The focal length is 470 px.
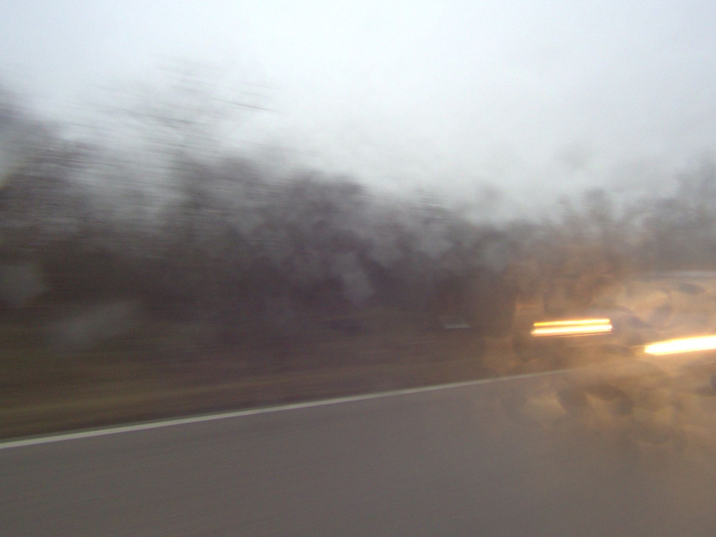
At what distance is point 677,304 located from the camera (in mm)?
6292

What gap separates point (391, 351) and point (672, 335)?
15.6 feet

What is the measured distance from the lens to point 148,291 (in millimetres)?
8860

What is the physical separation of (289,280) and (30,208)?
15.8ft

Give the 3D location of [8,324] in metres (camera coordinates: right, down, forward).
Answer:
(-5.42, 0.84, 7.23)

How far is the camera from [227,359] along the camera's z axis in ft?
26.5

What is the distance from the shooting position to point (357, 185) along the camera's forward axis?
37.8 feet

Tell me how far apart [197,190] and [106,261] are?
2.28 metres

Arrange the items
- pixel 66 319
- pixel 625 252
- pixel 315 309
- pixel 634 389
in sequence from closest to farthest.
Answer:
pixel 634 389
pixel 66 319
pixel 315 309
pixel 625 252

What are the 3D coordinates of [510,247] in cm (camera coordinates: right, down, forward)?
(469, -61, 1467)

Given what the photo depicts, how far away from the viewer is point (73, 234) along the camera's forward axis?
825 centimetres

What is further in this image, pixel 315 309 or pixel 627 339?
pixel 315 309

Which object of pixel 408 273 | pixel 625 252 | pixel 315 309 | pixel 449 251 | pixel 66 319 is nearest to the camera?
pixel 66 319

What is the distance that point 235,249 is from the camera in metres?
9.99

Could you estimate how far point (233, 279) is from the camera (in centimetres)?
965

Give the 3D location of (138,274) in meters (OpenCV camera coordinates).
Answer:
(-4.13, 0.11, 8.81)

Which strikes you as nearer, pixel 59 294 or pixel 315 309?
pixel 59 294

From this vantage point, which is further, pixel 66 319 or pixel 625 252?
pixel 625 252

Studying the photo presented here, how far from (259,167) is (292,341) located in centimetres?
407

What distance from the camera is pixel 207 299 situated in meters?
9.30

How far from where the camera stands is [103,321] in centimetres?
799

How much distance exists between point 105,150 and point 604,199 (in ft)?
65.6

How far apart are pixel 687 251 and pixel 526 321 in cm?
1190
